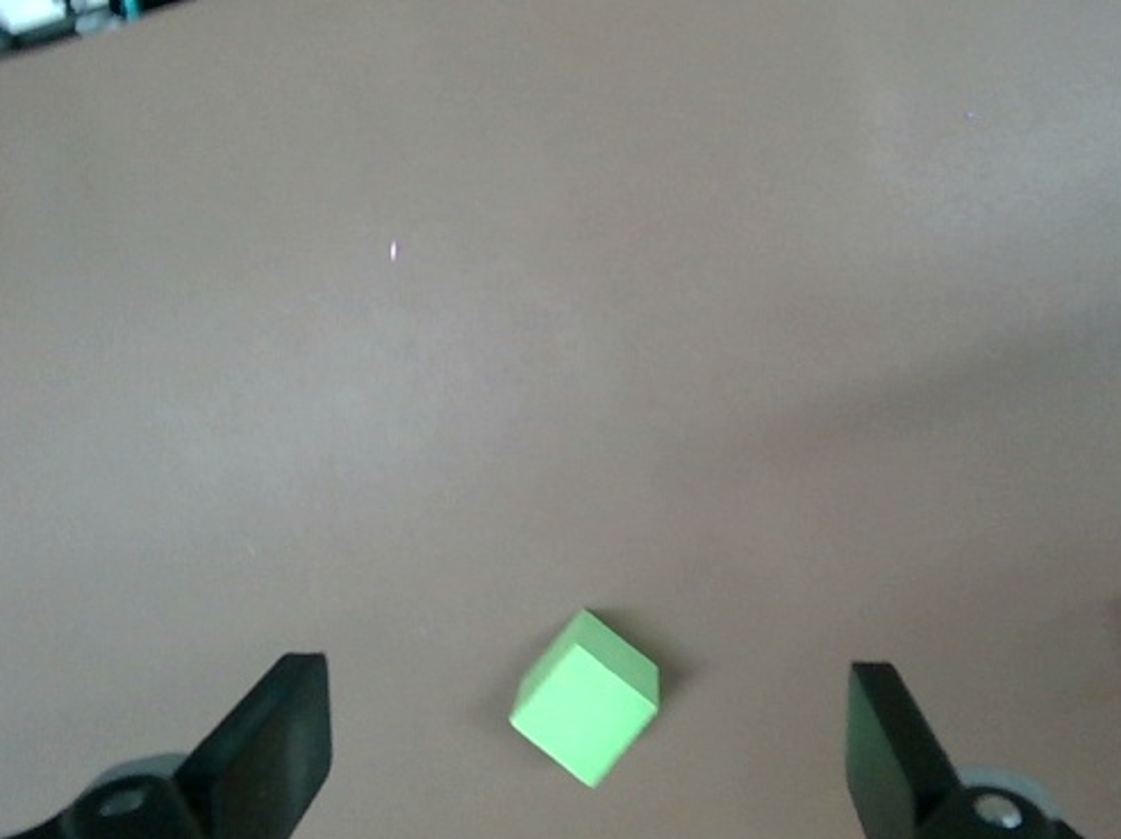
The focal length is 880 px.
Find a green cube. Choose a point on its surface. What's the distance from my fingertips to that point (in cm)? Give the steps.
Where the fingertips would meet: at (590, 706), depth ≈ 16.4 cm
Green cube: at (590, 692), depth ≈ 49.2 cm
Ahead = object depth - fingertip depth = 49.2 - 16.4 = 32.8 cm
Right of the fingertips ≈ -2.1 cm
Down from the fingertips ≈ 11.6 cm
Straight-line distance = √(ahead² + right² + down²) = √(32.8² + (-2.1)² + 11.6²) = 34.9 cm
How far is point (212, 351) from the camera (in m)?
0.545
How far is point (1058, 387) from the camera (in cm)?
54.0
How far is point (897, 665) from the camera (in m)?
0.548
